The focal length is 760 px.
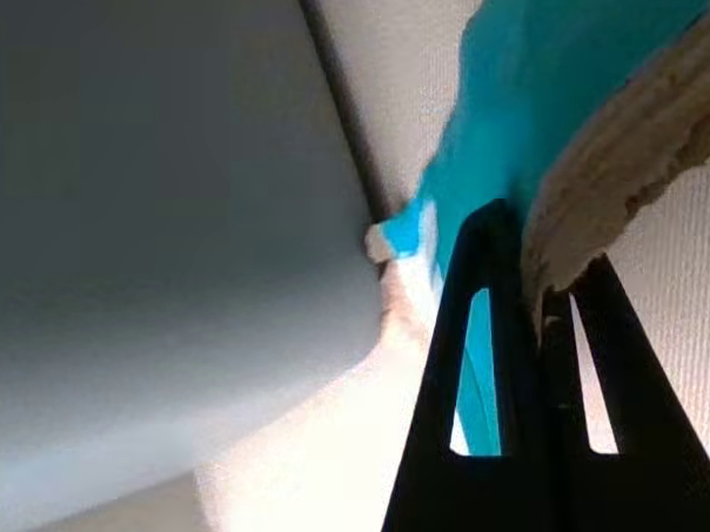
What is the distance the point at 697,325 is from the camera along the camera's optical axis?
0.13 meters

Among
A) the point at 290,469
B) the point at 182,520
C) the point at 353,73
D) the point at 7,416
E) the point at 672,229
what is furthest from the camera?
the point at 182,520

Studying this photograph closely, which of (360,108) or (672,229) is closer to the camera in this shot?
(672,229)

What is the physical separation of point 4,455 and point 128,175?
7.0 centimetres

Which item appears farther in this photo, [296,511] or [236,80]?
[296,511]

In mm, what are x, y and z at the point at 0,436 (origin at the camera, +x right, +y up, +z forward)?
(-76, -37, 176)

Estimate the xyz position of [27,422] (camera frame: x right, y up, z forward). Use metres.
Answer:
(-0.071, -0.034, 0.178)

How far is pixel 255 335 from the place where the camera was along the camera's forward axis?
20.3 cm

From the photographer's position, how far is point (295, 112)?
0.23 metres

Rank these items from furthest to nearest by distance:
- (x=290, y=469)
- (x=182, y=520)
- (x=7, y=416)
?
(x=182, y=520) > (x=290, y=469) > (x=7, y=416)

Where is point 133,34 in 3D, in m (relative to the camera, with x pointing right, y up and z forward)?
(-0.059, 0.063, 0.215)

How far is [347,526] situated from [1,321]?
0.454ft

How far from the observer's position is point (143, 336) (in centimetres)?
18.8

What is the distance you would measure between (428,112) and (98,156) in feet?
0.27

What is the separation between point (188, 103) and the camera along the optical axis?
0.700 ft

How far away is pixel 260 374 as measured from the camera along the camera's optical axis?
0.691 feet

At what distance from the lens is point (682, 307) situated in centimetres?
13.1

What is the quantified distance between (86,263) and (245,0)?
9.9cm

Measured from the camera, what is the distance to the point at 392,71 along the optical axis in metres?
0.20

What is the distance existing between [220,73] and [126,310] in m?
0.08

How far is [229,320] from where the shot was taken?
199 millimetres

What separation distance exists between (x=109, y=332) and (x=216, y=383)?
3.2 centimetres

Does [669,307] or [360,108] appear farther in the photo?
[360,108]
